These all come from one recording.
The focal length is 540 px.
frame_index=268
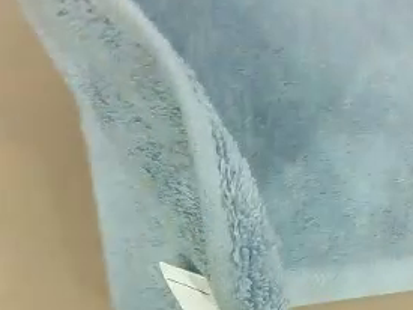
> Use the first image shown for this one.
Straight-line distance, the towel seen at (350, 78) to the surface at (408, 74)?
3 centimetres
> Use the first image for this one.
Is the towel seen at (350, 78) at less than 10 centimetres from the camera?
nope
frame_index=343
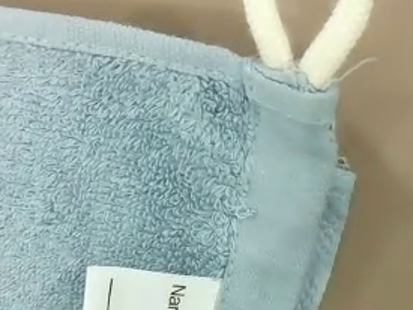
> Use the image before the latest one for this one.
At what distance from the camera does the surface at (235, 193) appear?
12 centimetres
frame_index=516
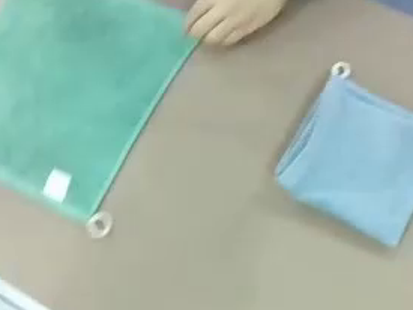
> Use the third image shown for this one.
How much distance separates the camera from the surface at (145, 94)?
75 centimetres
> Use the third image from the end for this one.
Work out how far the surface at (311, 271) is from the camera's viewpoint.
25 centimetres
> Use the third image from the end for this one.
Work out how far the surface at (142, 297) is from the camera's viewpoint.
24 centimetres
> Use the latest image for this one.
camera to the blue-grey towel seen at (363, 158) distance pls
65 centimetres
